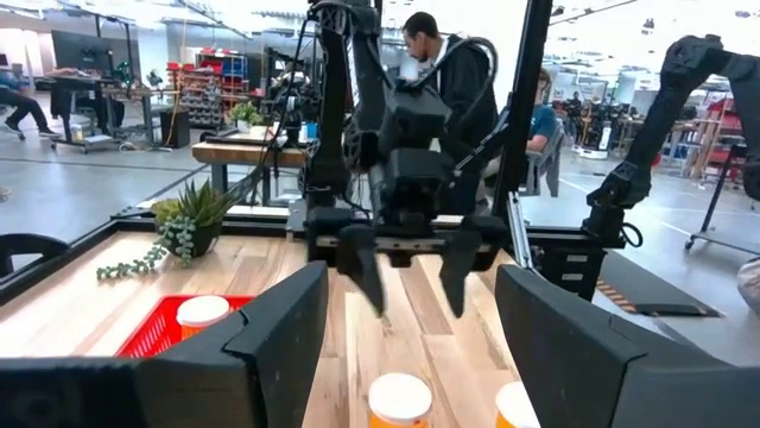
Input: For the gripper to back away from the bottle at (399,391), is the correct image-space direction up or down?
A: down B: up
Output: B
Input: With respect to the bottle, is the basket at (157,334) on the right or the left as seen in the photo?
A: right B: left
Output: B
